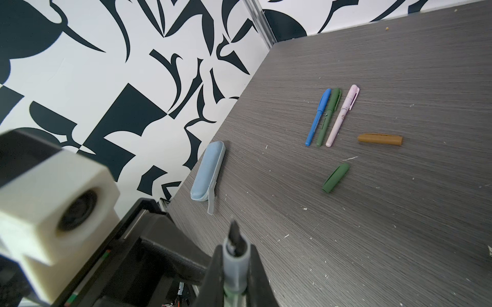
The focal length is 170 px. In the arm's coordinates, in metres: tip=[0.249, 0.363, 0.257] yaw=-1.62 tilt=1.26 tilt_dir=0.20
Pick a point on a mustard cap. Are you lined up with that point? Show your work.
Mustard cap: pixel (379, 138)
Spot straight below the gripper: (340, 287)
Error right in the image ≈ 0.133 m
Error up in the image ≈ 0.179 m
Image right, in the arm's axes = (cos(yaw), sin(yaw)) = (cos(-1.62), sin(-1.62)) = (-0.049, -0.999)
Image up, in the arm's axes = (-sin(yaw), cos(yaw)) = (0.999, -0.049)
Move = error right * image right + error up * image up = 0.133 * (-0.049, -0.999) + 0.179 * (0.999, -0.049) = (0.172, -0.142) m
Goal = tip + move = (0.249, 0.363) + (0.172, -0.142) = (0.421, 0.221) m
Distance to move = sqrt(0.172^2 + (-0.142)^2) = 0.223 m
Lined up (within 0.02 m)? 0.223 >= 0.02, so no
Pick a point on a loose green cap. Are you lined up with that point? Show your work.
Loose green cap: pixel (336, 177)
Spot straight below the gripper: (340, 287)
Error right in the image ≈ 0.051 m (measured in the arm's xy plane; from this camera angle, the point appears left of the landing spot)
Error up in the image ≈ 0.144 m
Image right, in the arm's axes = (cos(yaw), sin(yaw)) = (cos(-1.62), sin(-1.62)) = (-0.049, -0.999)
Image up, in the arm's axes = (-sin(yaw), cos(yaw)) = (0.999, -0.049)
Move = error right * image right + error up * image up = 0.051 * (-0.049, -0.999) + 0.144 * (0.999, -0.049) = (0.141, -0.058) m
Goal = tip + move = (0.249, 0.363) + (0.141, -0.058) = (0.390, 0.305) m
Distance to move = sqrt(0.141^2 + (-0.058)^2) = 0.152 m
Lined up (within 0.02 m)? 0.152 >= 0.02, so no
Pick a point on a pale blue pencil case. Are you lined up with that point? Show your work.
Pale blue pencil case: pixel (208, 170)
Spot straight below the gripper: (340, 287)
Error right in the image ≈ -0.240 m
Error up in the image ≈ 0.267 m
Image right, in the arm's axes = (cos(yaw), sin(yaw)) = (cos(-1.62), sin(-1.62)) = (-0.049, -0.999)
Image up, in the arm's axes = (-sin(yaw), cos(yaw)) = (0.999, -0.049)
Move = error right * image right + error up * image up = -0.240 * (-0.049, -0.999) + 0.267 * (0.999, -0.049) = (0.278, 0.227) m
Goal = tip + move = (0.249, 0.363) + (0.278, 0.227) = (0.527, 0.590) m
Distance to move = sqrt(0.278^2 + 0.227^2) = 0.359 m
Lined up (within 0.02 m)? 0.359 >= 0.02, so no
